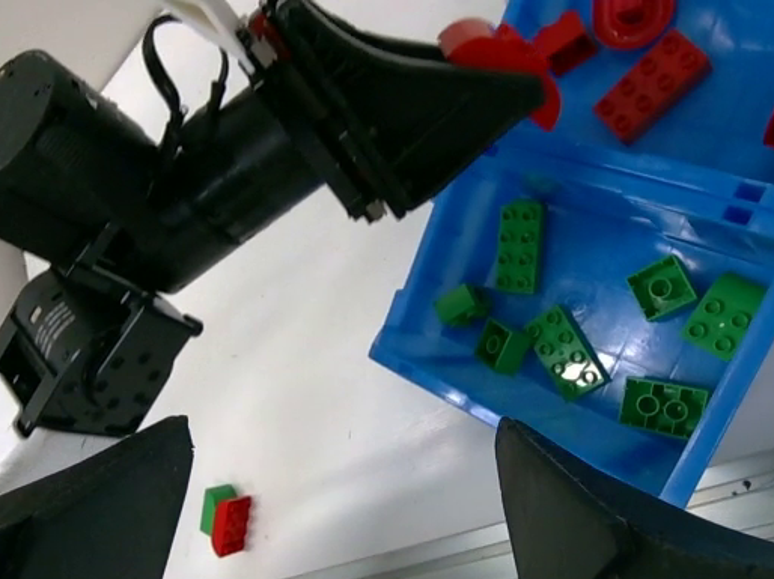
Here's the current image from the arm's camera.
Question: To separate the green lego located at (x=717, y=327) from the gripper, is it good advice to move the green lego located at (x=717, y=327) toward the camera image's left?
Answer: No.

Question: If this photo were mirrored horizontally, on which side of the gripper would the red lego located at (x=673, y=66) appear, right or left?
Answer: Left.

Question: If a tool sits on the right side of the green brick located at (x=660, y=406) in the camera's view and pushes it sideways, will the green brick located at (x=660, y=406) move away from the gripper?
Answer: No.

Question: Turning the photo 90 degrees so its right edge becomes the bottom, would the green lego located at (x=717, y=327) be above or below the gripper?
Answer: Below.

